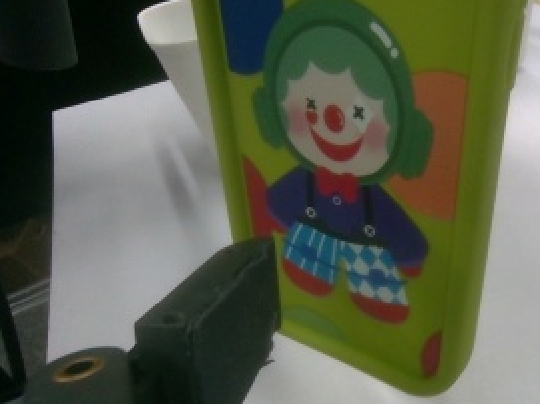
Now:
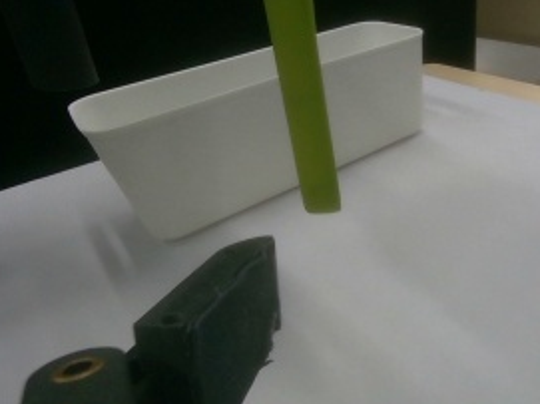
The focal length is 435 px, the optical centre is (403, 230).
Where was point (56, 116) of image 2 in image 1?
[135, 29]
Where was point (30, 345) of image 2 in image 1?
[101, 274]
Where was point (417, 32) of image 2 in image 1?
out of view
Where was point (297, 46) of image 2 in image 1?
out of view
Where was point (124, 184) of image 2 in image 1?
[193, 109]
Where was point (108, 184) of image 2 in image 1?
[180, 105]
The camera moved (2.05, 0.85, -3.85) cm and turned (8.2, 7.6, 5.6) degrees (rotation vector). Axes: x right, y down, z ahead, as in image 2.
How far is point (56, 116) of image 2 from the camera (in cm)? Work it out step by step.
In image 1: (135, 29)
Lens distortion: small
Corrected for the turn = (135, 29) rotated by (-8.2, -7.6, -5.6) degrees = (48, 115)
Parallax in x = 48 - 56 = -8 px, too small to triangulate
Depth by eye ≈ 70.4 cm
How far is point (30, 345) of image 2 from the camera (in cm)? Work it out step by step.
In image 1: (101, 274)
Lens distortion: small
Corrected for the turn = (101, 274) rotated by (-8.2, -7.6, -5.6) degrees = (4, 384)
Parallax in y = 384 - 345 = 39 px
Pixels from centre = 384 - 230 = 154 px
Depth = (focal length · move down - pixels from centre · move ahead) / parallax = (435 · 0.85 - 154 · (-3.85)) / 39 = (369.75 - (-592.9)) / 39 = 962.65 / 39 = 24.7 cm
